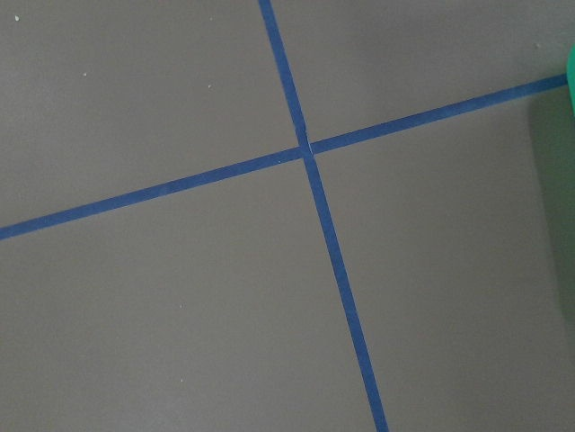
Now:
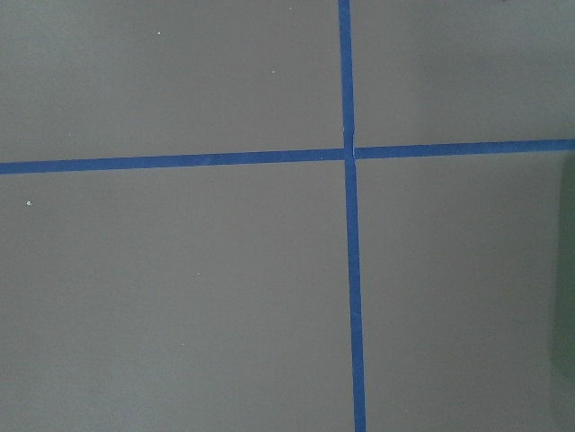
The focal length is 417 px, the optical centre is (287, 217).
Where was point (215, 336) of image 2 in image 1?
[213, 366]
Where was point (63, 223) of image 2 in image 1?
[35, 287]
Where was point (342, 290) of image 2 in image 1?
[331, 290]
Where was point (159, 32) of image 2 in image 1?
[87, 73]
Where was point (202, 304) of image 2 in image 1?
[193, 337]
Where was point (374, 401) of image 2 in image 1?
[390, 396]
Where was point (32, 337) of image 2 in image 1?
[32, 408]
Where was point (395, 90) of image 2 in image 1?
[338, 75]
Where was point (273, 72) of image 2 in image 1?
[210, 86]
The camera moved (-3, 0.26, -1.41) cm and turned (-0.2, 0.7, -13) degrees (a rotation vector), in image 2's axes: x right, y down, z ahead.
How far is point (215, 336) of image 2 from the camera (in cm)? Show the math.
In image 1: (213, 366)
Lens distortion: small
With the camera's turn undone = (213, 366) rotated by (0.2, -0.7, 13) degrees = (176, 344)
Disparity in x = 176 - 215 = -39 px
Pixels from centre = 176 - 287 = -111 px
Depth = (focal length × move right - pixels from centre × move ahead) / disparity = (417 × (-3) - (-111) × (-1.41)) / (-39) = (-1251 - 156.51) / (-39) = -1407.51 / (-39) = 36.1 cm
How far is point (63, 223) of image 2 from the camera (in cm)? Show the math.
In image 1: (35, 287)
Lens distortion: small
With the camera's turn undone = (35, 287) rotated by (0.2, -0.7, 13) degrees = (19, 227)
Disparity in x = 19 - 63 = -44 px
Pixels from centre = 19 - 287 = -268 px
Depth = (focal length × move right - pixels from centre × move ahead) / disparity = (417 × (-3) - (-268) × (-1.41)) / (-44) = (-1251 - 377.88) / (-44) = -1628.88 / (-44) = 37.0 cm
